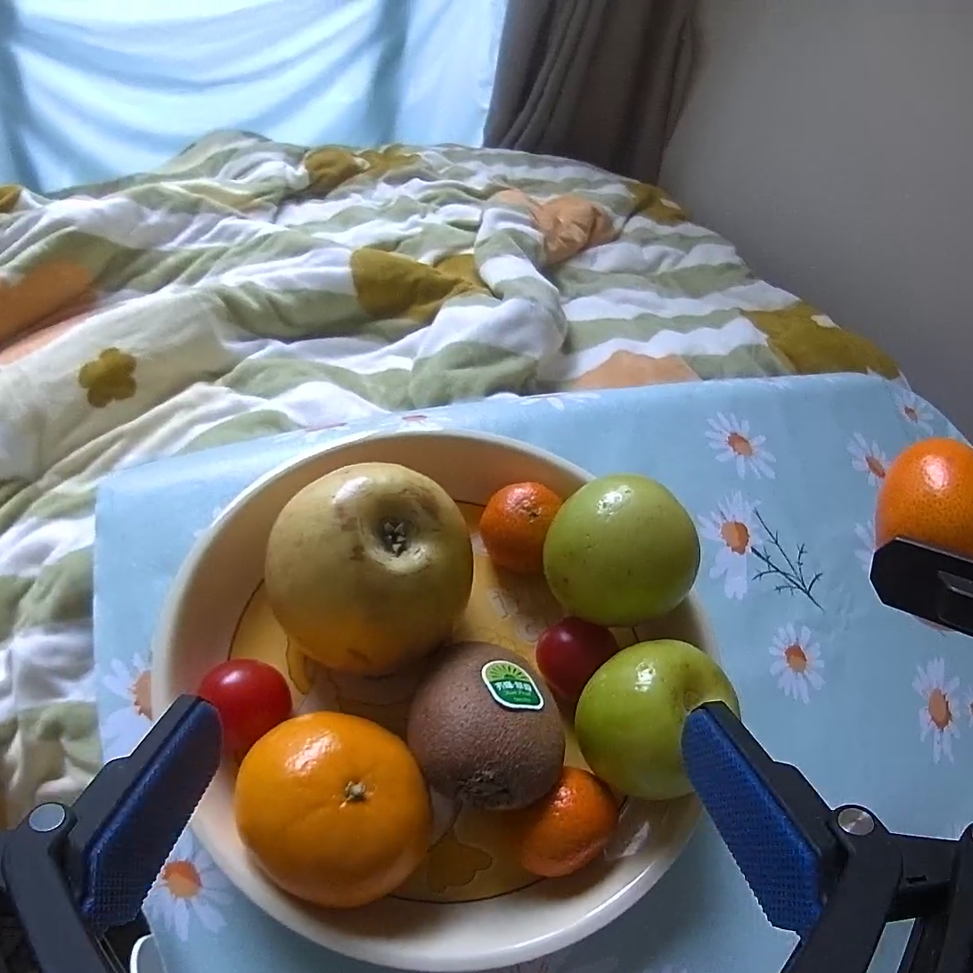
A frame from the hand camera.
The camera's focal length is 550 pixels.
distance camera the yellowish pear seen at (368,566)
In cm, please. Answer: Depth: 16 centimetres.
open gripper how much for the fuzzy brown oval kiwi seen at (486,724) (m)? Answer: Just about 0.04 metres.
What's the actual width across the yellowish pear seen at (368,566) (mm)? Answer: 68 millimetres
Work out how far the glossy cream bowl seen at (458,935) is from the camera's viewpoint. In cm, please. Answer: 14 centimetres or so.
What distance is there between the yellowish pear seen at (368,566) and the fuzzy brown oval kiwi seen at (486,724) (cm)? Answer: roughly 6 centimetres
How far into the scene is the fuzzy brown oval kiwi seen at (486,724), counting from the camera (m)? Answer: About 0.15 metres.
